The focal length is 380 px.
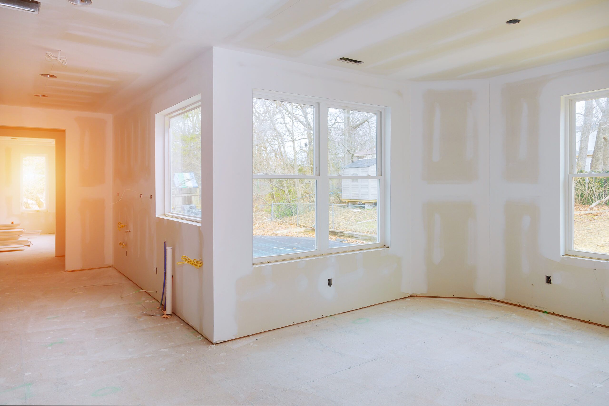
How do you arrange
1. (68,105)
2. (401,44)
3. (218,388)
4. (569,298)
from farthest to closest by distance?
(68,105) → (569,298) → (401,44) → (218,388)

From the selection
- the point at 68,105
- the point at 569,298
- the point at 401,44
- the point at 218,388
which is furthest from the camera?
the point at 68,105

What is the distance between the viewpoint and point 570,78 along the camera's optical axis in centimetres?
387

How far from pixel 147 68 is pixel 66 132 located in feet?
10.4

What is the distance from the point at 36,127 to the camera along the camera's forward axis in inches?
236

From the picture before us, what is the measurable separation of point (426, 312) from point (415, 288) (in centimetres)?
58

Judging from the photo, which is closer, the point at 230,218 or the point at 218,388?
the point at 218,388

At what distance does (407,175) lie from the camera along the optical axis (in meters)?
4.63

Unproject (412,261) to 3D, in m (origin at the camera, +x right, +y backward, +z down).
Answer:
(1.33, -4.67, 0.72)

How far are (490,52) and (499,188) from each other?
1647 millimetres

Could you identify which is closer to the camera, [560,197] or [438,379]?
[438,379]

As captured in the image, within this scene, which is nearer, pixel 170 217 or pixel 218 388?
pixel 218 388

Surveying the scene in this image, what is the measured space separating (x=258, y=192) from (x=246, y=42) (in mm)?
1346

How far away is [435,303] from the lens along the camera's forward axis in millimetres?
4414

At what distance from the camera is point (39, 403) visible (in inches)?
94.1

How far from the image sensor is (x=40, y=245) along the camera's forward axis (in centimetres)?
873

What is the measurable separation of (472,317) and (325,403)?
2.27 metres

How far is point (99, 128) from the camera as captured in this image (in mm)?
6367

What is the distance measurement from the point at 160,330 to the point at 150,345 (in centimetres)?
35

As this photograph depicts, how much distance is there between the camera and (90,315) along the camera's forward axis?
4004mm

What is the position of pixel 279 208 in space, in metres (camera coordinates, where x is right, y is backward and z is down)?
(-0.25, -3.82, 0.05)

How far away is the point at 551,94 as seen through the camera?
401 centimetres

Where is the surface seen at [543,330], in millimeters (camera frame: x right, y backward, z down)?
(2253, -3578, 1207)
